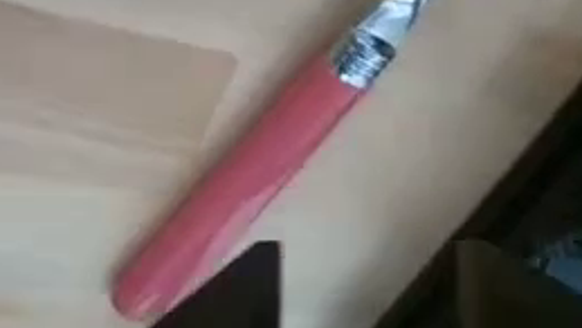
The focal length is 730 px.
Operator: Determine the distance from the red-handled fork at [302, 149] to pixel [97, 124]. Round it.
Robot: approx. 4 cm
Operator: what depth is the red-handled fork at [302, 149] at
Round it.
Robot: approx. 17 cm
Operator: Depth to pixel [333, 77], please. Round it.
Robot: approx. 15 cm
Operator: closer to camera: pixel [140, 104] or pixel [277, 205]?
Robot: pixel [140, 104]
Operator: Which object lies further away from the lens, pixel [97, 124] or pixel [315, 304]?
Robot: pixel [315, 304]
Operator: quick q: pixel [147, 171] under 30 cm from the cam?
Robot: yes
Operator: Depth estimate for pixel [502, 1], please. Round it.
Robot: approx. 15 cm
